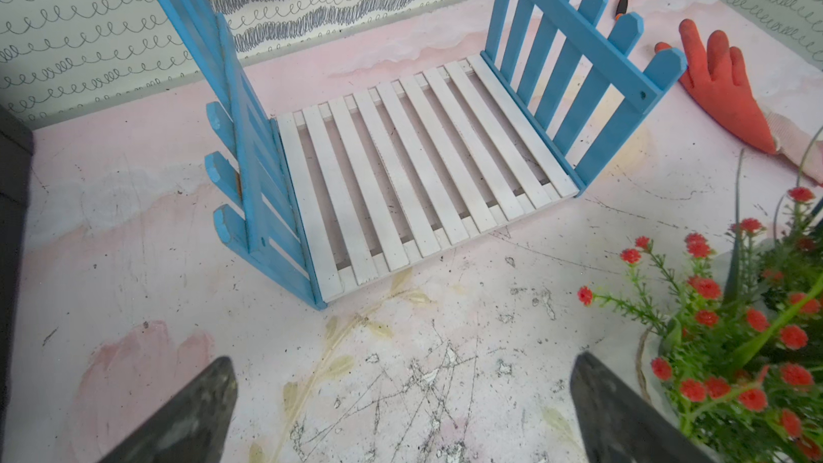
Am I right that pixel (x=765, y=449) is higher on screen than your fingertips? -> no
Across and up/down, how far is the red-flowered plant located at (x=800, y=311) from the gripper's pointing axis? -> right: 18.6 cm, then down: 3.5 cm
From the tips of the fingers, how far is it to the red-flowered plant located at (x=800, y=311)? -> approx. 19.7 cm
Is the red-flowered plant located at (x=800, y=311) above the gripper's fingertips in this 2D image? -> yes
